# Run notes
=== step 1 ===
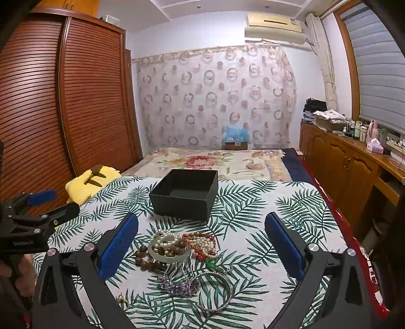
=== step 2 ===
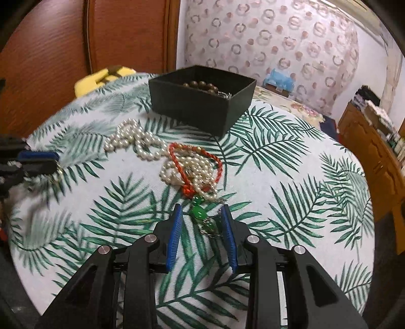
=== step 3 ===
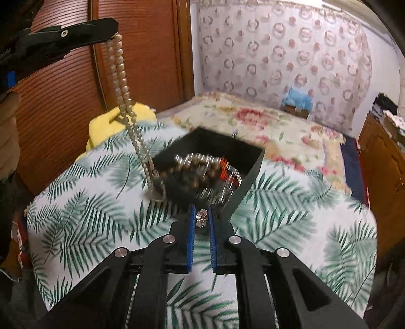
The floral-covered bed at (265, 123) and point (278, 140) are 21.0 cm apart.
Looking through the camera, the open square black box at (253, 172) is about 20.2 cm away.
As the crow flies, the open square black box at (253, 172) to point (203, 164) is 7.5 cm.
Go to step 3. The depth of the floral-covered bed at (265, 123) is 98.2 cm.
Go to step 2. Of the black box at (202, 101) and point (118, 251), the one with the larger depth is the black box at (202, 101).
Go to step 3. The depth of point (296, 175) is 24.1 cm.
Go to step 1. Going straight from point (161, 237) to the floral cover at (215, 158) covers 116.3 cm.
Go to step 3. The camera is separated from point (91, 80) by 61.4 cm.
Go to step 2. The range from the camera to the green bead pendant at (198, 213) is 12.6 cm.
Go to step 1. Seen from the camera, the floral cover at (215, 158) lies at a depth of 136.9 cm.
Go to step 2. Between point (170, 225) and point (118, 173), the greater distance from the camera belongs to point (118, 173).
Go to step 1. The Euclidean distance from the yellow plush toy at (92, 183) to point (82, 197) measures 13.6 cm.
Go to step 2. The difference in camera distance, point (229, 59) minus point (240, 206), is 150.9 cm.
